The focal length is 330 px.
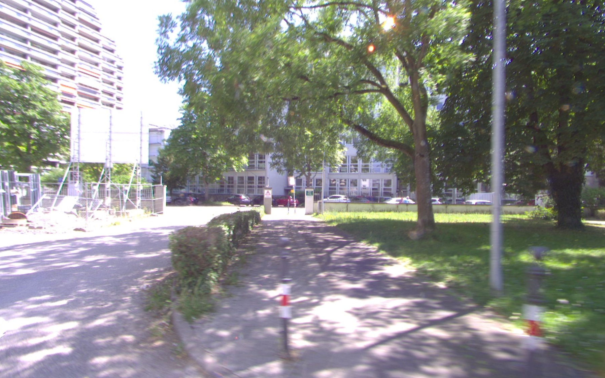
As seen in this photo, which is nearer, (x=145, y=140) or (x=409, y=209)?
(x=145, y=140)

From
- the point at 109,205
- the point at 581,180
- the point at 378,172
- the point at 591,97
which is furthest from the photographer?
the point at 378,172

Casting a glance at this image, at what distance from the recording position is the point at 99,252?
28.3ft

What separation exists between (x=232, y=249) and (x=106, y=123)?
1992cm

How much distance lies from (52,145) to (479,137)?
2931 centimetres

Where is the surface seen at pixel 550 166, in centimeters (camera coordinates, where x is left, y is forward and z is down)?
(-1049, 1408, -90)

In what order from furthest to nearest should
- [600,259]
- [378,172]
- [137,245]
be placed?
[378,172], [137,245], [600,259]

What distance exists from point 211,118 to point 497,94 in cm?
877

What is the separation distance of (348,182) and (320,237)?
151 feet

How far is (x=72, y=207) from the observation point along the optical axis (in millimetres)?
19709

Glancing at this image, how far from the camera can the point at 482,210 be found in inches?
1000

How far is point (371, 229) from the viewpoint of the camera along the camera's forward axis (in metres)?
11.8

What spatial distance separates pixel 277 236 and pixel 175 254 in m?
3.07

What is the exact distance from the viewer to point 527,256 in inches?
280

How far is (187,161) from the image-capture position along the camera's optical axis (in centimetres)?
3993

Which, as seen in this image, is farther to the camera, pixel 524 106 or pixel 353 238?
pixel 524 106

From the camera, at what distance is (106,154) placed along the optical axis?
71.6 ft

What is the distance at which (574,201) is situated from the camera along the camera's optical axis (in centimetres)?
1343

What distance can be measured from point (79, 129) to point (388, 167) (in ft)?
130

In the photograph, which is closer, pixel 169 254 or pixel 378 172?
pixel 169 254

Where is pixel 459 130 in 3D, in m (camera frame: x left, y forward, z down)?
(-6.80, 14.46, -2.45)

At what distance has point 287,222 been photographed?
15652mm

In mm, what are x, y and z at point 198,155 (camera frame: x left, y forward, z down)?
(12761, 40477, -3974)
